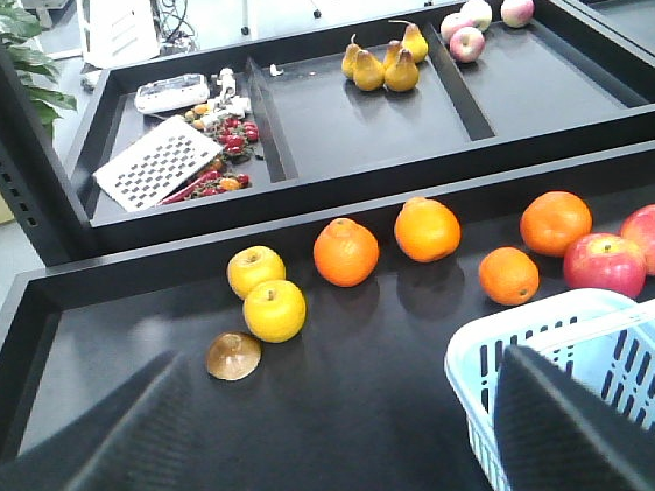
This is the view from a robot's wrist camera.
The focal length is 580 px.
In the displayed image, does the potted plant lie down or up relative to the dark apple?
Up.
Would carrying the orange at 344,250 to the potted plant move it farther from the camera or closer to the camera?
Farther.
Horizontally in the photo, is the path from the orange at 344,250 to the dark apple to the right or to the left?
Right.
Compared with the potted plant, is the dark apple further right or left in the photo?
Right.
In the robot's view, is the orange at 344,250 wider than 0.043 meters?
Yep.
